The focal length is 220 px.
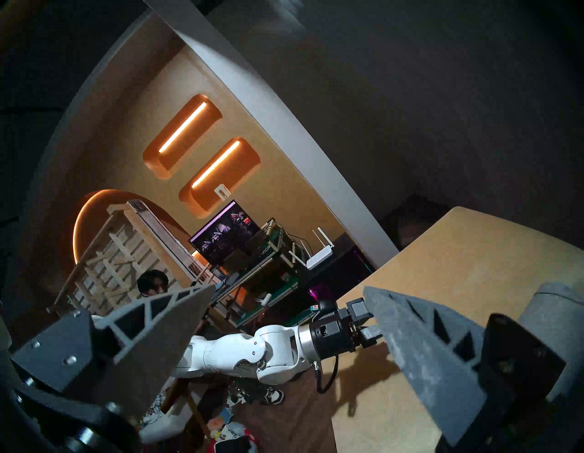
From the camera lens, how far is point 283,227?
2.271 meters

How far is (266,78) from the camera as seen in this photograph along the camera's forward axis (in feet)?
6.690

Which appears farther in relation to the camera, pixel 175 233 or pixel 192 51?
pixel 175 233

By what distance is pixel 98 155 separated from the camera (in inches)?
81.14

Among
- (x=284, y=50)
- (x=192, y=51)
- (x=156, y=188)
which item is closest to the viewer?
(x=192, y=51)

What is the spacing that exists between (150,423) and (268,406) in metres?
0.960

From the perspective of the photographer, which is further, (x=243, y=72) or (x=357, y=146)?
(x=357, y=146)

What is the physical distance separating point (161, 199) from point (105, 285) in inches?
45.23

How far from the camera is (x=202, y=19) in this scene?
1.203 metres

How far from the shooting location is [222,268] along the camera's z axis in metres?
2.084

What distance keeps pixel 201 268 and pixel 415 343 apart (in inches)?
98.79

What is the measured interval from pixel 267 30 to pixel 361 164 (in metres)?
1.615

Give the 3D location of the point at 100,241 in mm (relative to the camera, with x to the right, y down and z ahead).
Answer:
(-1929, 163, 2035)

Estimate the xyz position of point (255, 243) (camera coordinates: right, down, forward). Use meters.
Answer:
(-0.303, 0.163, 2.004)

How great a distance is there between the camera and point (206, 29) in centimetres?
122.6

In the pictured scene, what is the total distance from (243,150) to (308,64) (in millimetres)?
1039

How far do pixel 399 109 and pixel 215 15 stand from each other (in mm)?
2072

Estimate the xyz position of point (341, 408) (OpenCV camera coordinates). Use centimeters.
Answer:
(11.1, 38.5, 41.7)

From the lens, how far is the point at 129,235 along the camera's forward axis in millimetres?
2068

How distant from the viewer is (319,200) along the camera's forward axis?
2180 millimetres

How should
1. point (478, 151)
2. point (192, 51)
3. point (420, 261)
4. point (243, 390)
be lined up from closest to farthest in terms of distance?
point (420, 261)
point (478, 151)
point (243, 390)
point (192, 51)

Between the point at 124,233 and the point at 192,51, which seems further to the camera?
the point at 124,233

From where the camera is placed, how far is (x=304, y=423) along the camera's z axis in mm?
1232
